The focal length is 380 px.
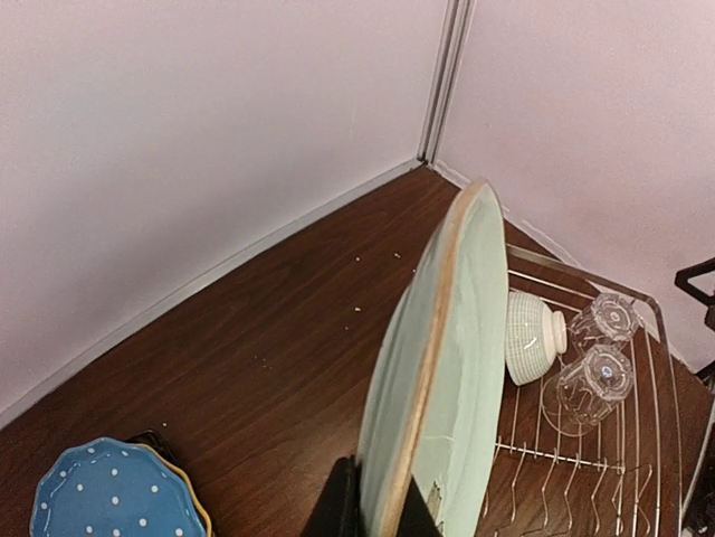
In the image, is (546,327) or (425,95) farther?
(425,95)

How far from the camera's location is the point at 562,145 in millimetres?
529

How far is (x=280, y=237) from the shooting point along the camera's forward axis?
555 mm

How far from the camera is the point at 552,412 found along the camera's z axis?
390mm

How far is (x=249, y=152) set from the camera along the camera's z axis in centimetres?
44.6

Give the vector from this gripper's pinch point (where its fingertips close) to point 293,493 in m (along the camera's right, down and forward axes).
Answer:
(-0.077, 0.167, 0.246)

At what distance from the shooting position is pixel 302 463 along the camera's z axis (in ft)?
1.182

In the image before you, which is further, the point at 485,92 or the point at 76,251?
the point at 485,92

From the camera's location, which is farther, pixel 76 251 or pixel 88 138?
pixel 76 251

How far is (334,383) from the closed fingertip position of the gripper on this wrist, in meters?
0.337

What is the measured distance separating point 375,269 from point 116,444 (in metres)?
0.396

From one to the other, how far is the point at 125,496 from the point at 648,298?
78.7 cm

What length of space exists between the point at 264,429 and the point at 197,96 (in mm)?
369

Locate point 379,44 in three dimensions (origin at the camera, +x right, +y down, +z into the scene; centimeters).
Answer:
(1.8, -34.3, 47.5)

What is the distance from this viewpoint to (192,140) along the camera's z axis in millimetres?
375

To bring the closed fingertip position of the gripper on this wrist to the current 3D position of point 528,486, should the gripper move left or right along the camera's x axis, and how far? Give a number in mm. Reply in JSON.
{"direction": "right", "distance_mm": 183}

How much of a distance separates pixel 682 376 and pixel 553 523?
0.353m

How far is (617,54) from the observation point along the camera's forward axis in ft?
1.258

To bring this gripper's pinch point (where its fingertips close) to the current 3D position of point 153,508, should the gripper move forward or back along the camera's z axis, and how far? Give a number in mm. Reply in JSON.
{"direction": "forward", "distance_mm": 177}

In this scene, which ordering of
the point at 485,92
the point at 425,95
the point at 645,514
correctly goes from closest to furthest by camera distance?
the point at 645,514
the point at 485,92
the point at 425,95

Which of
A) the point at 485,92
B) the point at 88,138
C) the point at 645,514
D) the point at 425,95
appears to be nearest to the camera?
the point at 88,138

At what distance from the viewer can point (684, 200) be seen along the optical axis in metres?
0.412

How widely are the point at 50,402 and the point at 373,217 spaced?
1.814ft

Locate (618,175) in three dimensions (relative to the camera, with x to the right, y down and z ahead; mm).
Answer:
(390, -163, 479)

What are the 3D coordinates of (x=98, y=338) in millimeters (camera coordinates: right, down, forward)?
(-363, 79, 417)

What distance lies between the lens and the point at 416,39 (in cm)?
51.6

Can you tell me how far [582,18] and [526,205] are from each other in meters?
0.348
